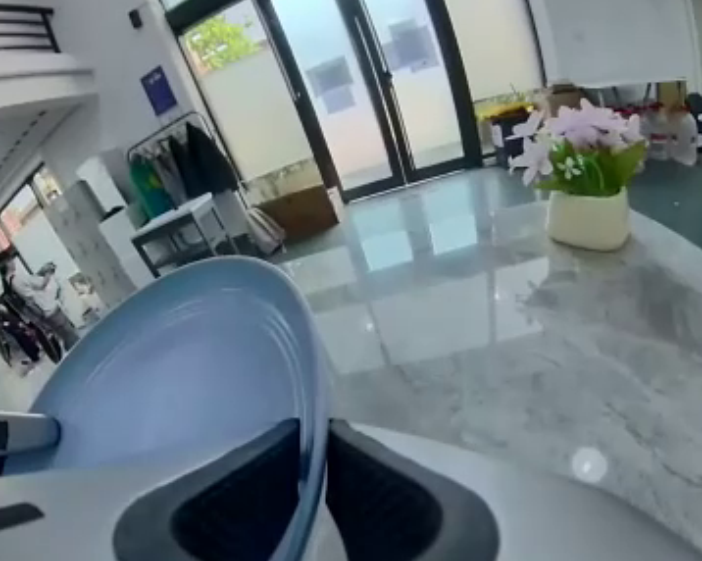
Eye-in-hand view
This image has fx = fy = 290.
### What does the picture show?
A gripper with dark fingertips holds a blue plate by its rim beside a shiny grey marble-look table with a pot of pink and white flowers, with glass doors and a clothes rack in the background.

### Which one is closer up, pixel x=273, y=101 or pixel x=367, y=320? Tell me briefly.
Pixel x=367, y=320, by the look of it.

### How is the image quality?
The image is somewhat soft and blurry, with bright daylight coming through the glass doors.

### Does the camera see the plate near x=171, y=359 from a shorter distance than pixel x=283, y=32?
Yes

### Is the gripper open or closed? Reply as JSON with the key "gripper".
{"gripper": "closed"}

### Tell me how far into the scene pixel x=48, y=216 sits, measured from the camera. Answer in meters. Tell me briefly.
2.48 m or so.

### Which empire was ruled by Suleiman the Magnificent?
Suleiman the Magnificent ruled the Ottoman Empire.

